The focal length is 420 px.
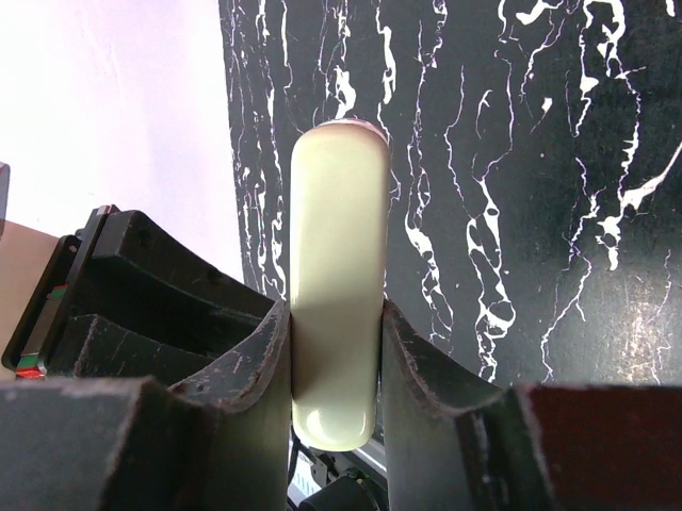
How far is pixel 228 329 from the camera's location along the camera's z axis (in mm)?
176

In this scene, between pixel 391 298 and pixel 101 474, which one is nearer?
pixel 101 474

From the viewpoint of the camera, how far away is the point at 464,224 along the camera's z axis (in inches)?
10.72

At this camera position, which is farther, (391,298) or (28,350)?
(391,298)

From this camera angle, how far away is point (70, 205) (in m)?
0.473

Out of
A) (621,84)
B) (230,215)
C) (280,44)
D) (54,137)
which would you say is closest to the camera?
(621,84)

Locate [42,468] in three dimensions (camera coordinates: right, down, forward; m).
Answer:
(-0.022, 0.015, 0.030)

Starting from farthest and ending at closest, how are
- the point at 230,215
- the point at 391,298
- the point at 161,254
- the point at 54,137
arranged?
1. the point at 230,215
2. the point at 54,137
3. the point at 391,298
4. the point at 161,254

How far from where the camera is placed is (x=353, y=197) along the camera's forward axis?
0.117m

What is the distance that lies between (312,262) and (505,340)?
185mm

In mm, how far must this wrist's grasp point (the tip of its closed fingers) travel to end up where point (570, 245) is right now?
143

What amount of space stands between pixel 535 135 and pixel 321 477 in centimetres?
40.0

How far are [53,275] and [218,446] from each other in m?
0.119

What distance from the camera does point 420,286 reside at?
31.2 cm

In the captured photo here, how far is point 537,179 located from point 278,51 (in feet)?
0.980

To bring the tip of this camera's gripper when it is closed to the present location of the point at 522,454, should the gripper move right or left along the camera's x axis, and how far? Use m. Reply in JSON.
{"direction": "right", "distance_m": 0.019}

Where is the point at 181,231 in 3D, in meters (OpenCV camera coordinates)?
(-0.216, -0.038, 0.550)

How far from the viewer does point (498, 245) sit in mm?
255

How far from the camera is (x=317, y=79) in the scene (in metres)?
0.370

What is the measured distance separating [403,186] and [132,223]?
204 millimetres

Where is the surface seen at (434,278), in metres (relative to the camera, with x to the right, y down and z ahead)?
(0.064, 0.013, 0.300)

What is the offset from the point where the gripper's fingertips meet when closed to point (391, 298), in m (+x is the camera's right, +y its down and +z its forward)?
(0.039, 0.012, 0.190)

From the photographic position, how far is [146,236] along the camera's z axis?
0.152m

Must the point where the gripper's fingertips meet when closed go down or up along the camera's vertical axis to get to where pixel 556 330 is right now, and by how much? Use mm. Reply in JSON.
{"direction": "down", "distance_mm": 21}

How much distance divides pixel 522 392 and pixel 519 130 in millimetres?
225

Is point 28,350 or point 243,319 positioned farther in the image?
point 243,319

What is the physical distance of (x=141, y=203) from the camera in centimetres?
51.5
